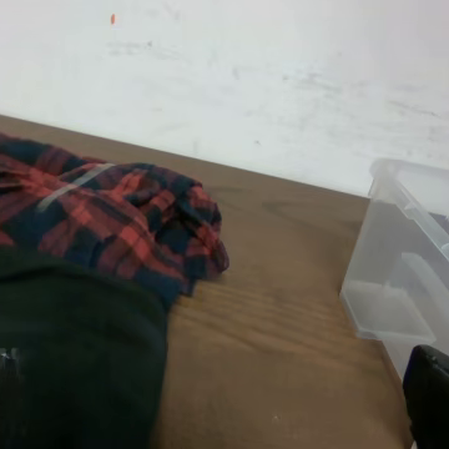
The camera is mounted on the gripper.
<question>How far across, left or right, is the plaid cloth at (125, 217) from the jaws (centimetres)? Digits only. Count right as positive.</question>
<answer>-6.2</answer>
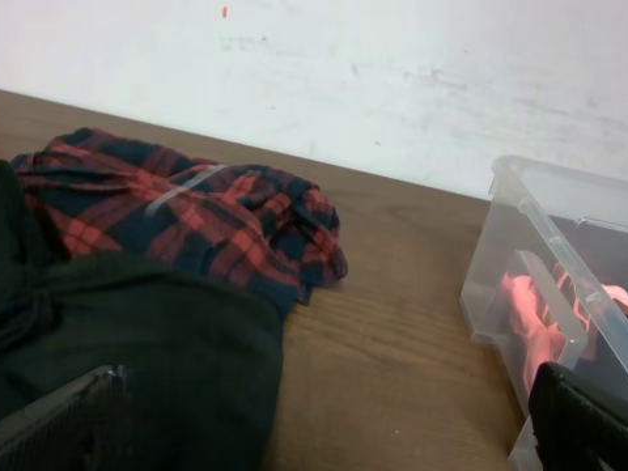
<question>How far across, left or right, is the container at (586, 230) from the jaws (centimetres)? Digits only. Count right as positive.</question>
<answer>+24.0</answer>
